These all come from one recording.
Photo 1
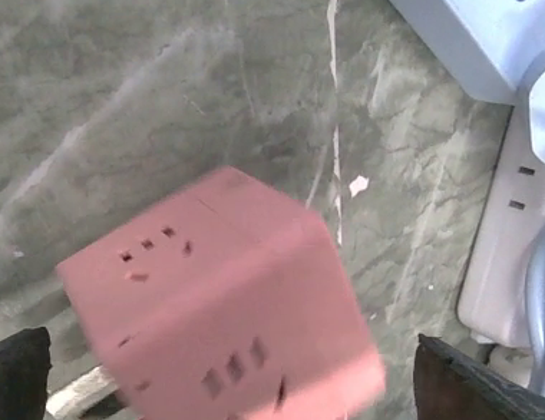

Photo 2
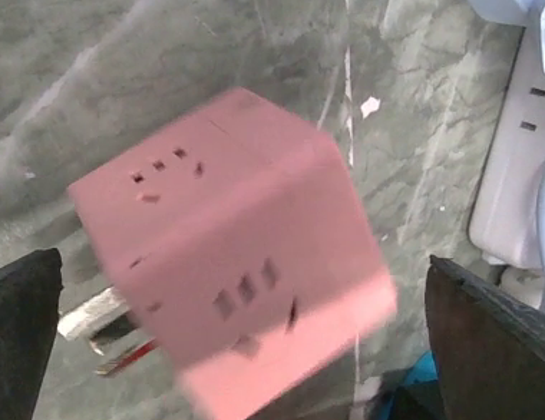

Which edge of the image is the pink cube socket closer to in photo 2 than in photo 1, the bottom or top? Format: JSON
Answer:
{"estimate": "top"}
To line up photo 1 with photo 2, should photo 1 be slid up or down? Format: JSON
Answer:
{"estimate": "up"}
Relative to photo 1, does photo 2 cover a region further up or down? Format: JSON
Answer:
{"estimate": "down"}
